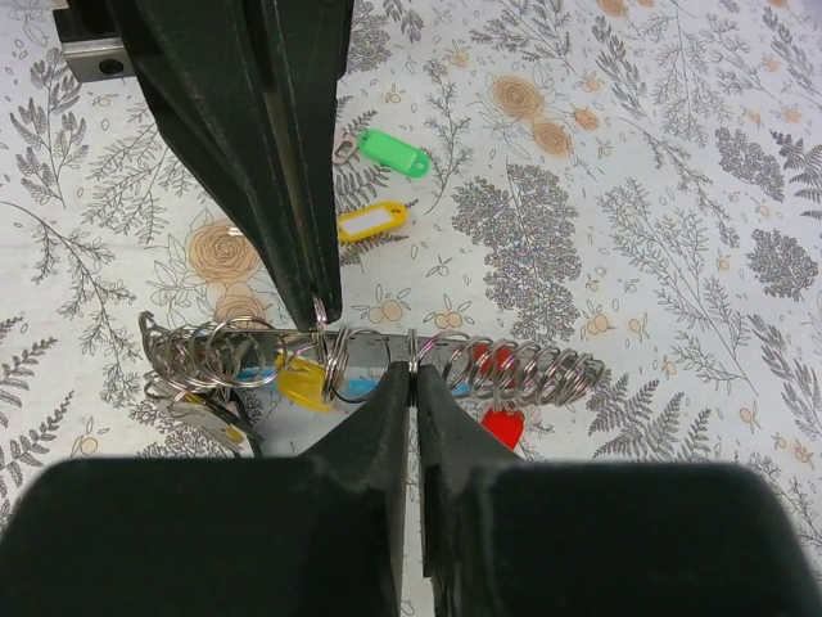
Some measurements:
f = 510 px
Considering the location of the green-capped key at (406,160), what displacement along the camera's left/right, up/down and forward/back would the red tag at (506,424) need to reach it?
5.4 cm to the left / 15.7 cm up / 5.3 cm forward.
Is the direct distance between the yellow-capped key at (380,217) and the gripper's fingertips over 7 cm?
Yes.
